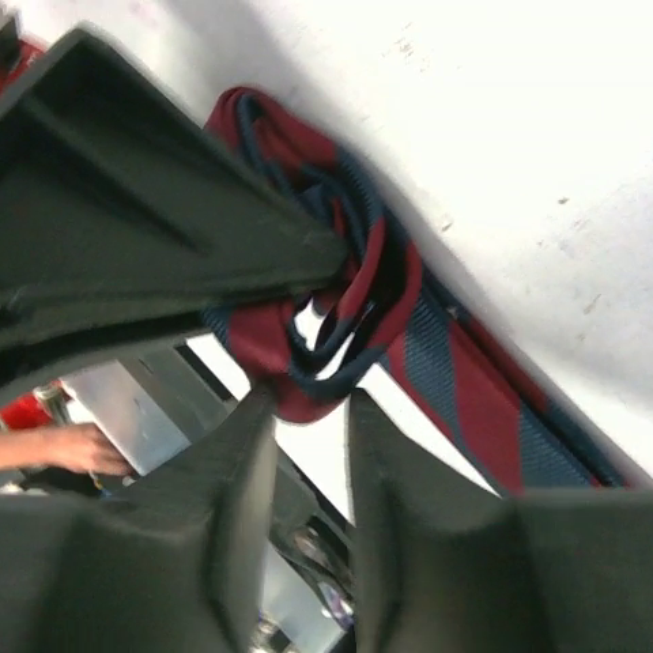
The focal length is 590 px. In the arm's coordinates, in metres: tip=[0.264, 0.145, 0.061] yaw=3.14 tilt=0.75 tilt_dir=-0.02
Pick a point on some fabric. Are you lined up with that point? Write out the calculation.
Fabric: at (402, 323)
Going straight down, the gripper lands at: (307, 398)
Error right in the picture ≈ 0.006 m
Error up in the picture ≈ 0.009 m
Picture right, in the arm's axes = (cos(yaw), sin(yaw)) = (cos(3.14), sin(3.14)) = (-1.000, 0.002)
Picture up, in the arm's axes = (-sin(yaw), cos(yaw)) = (-0.002, -1.000)
Move = error right × picture right + error up × picture up = 0.006 × (-1.000, 0.002) + 0.009 × (-0.002, -1.000) = (-0.006, -0.009) m
New position = tip + move = (0.264, 0.145) + (-0.006, -0.009) = (0.258, 0.136) m
Length of the move = √((-0.006)² + (-0.009)²) = 0.011 m
Lined up (within 0.02 m)? 0.011 < 0.02, so yes
